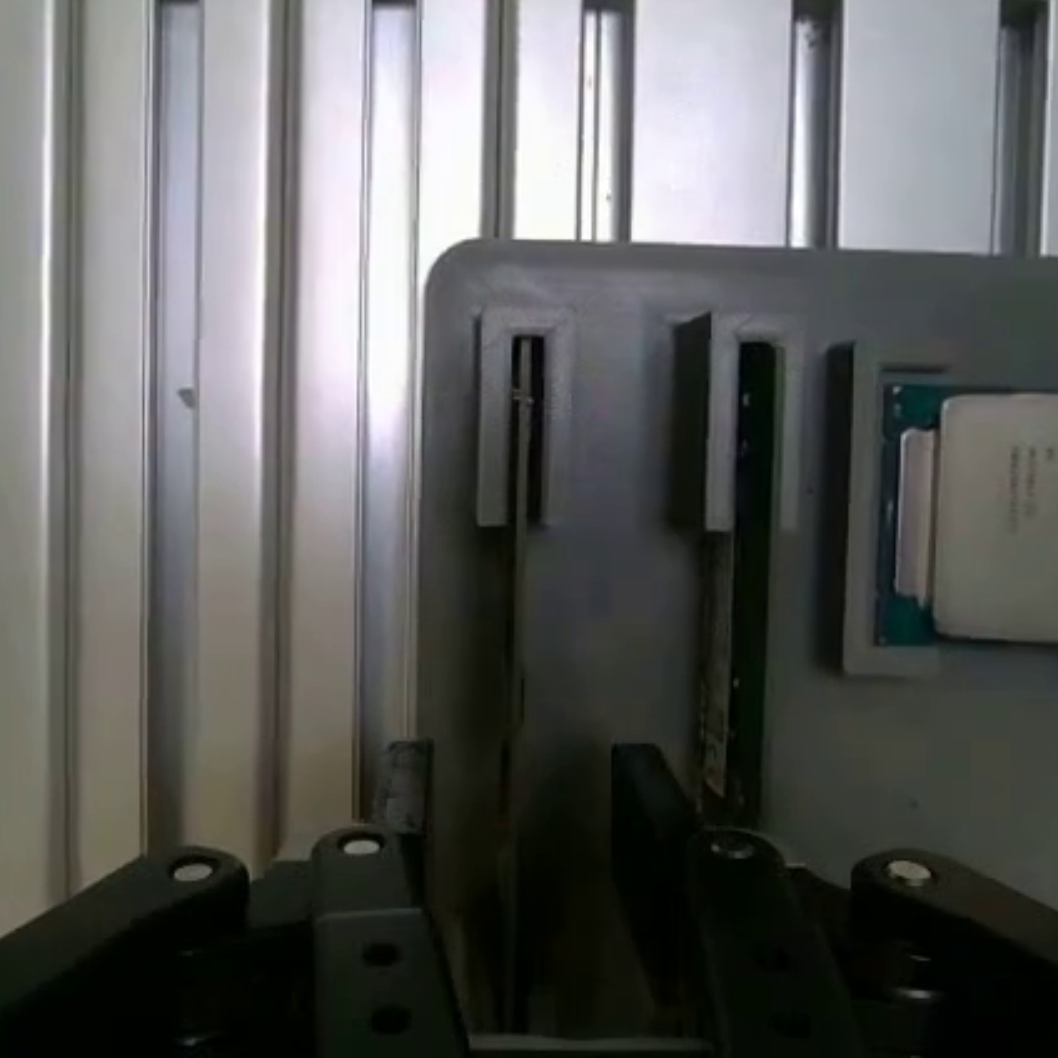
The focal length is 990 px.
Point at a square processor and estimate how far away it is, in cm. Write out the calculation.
Pixel: (1026, 502)
Opposite edges: (1031, 641), (1034, 392)
Apparent size = √((1034 − 1031)² + (641 − 392)²) = 249 px
Physical size ≈ 4.3 cm
Depth = focal length × physical size / apparent size = 990 × 4.3 / 249 = 17.1 cm
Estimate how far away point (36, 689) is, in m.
0.185
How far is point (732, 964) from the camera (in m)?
0.082
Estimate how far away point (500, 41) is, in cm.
18.6
